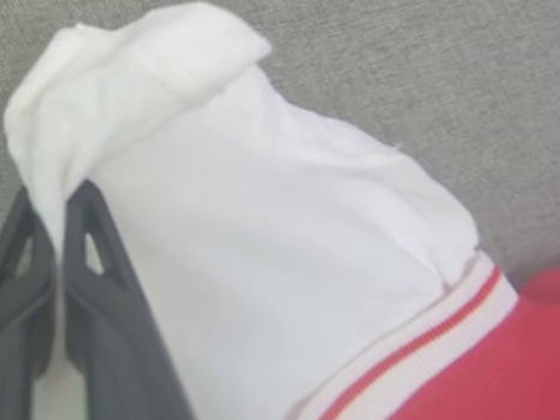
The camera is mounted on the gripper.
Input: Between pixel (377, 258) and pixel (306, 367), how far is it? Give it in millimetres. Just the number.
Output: 33
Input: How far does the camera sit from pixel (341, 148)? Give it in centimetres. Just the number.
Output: 16.3
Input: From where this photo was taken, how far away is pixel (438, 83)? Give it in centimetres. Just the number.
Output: 20.6
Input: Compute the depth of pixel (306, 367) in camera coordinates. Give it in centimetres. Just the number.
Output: 15.8
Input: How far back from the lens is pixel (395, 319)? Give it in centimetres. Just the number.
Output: 16.9
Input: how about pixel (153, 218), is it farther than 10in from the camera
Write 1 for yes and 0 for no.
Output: 0
